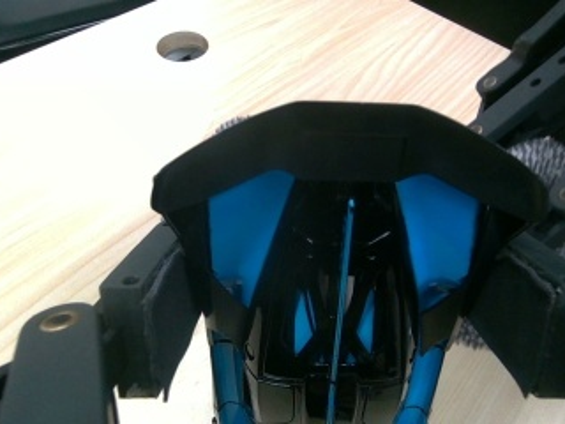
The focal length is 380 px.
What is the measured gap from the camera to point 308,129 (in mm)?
60

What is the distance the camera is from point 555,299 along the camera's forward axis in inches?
2.21

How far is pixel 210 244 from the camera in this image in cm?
7.8

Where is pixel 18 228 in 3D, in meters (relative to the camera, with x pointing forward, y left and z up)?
(0.254, 0.175, -0.011)

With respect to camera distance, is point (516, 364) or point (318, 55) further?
point (318, 55)

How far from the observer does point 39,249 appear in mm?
247

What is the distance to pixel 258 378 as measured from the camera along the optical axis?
0.09m

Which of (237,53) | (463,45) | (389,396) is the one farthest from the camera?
(463,45)

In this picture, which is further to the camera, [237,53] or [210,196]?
[237,53]

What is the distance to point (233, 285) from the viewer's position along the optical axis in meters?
0.08

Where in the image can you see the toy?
[341, 177]

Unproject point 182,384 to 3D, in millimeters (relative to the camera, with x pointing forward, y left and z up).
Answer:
(208, 54, -94)

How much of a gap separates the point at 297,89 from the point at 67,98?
19.6cm

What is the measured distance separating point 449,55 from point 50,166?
0.38 m

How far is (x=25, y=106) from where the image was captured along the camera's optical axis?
1.032 ft

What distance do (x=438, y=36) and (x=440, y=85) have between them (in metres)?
0.08

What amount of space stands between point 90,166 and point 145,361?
25.5 centimetres

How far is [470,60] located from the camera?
384 mm
